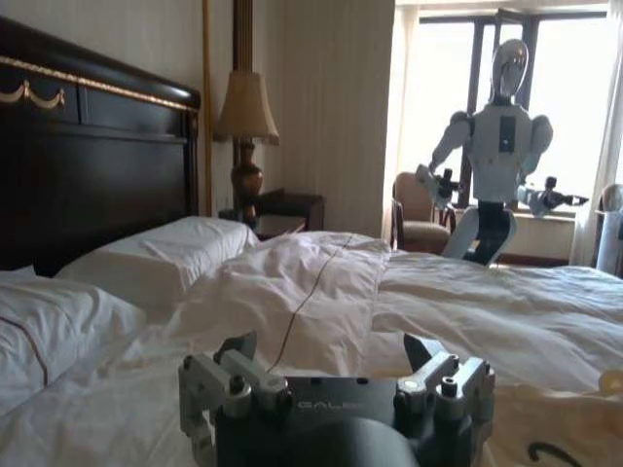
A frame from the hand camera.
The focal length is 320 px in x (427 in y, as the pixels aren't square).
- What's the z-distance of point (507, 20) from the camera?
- 3.93 m.
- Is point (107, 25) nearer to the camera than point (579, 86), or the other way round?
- Point (107, 25).
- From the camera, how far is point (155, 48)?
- 1.53 m.
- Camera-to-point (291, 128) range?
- 3.46 m.
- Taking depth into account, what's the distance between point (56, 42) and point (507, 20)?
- 4.62 m.
